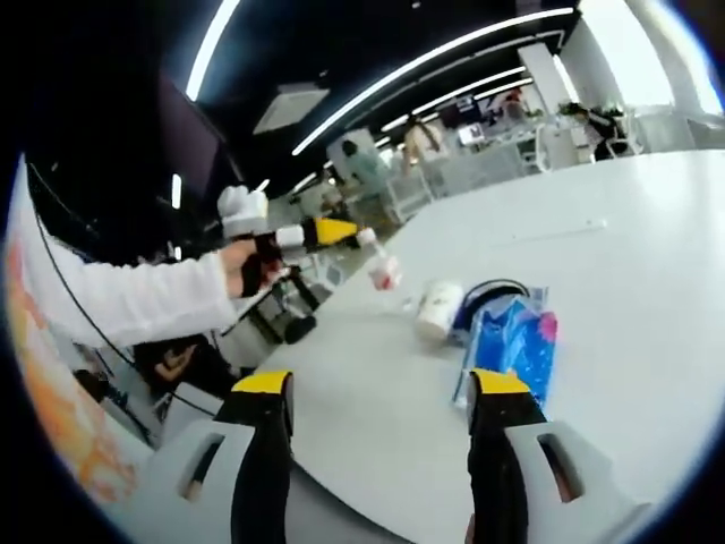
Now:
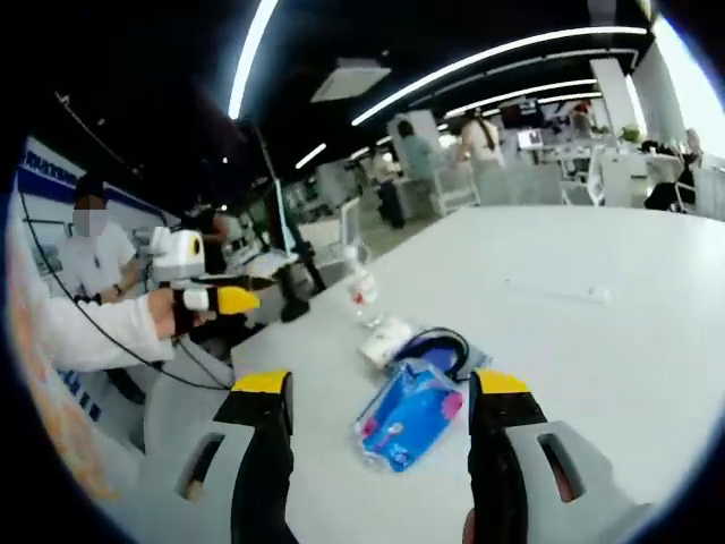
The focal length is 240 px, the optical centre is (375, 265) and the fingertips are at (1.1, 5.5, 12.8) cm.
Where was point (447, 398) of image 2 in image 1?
[541, 324]
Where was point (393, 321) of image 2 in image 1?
[444, 285]
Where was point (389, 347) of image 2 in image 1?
[449, 310]
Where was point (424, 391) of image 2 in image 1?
[518, 326]
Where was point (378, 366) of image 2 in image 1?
[445, 334]
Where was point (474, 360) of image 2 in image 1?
[533, 297]
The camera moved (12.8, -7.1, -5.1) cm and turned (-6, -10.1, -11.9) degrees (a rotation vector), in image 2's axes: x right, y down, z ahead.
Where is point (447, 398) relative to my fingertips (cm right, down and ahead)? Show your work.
Same point in image 1: (541, 324)
Lens distortion: too large to triangulate
Depth by eye ≈ 24.7 cm
Right of the camera ≈ 8.6 cm
Down from the camera ≈ 16.0 cm
Offset = (right, down, depth) - fingertips = (8.6, 16.0, 24.7) - (1.1, 5.5, 12.8) = (7.5, 10.5, 11.9) cm
Is that point where the fingertips would close? no
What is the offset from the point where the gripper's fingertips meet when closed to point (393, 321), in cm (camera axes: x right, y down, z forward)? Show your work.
Same point in image 1: (444, 285)
Lens distortion: small
Corrected for the turn = (444, 285) rotated by (6, 10.1, 11.9) degrees = (488, 280)
Parallax in x = 488 - 393 = 95 px
Pixels from centre = 488 - 375 = 113 px
Depth = (focal length * move right - pixels from centre * move ahead) / parallax = (240 * 12.8 - 113 * (-5.1)) / 95 = (3072 - (-576.3)) / 95 = 3648.3 / 95 = 38.4 cm
Right of the camera ≈ 2.9 cm
Down from the camera ≈ 9.2 cm
Offset = (right, down, depth) - fingertips = (2.9, 9.2, 38.4) - (1.1, 5.5, 12.8) = (1.8, 3.7, 25.6) cm
Is that point where the fingertips would close? no
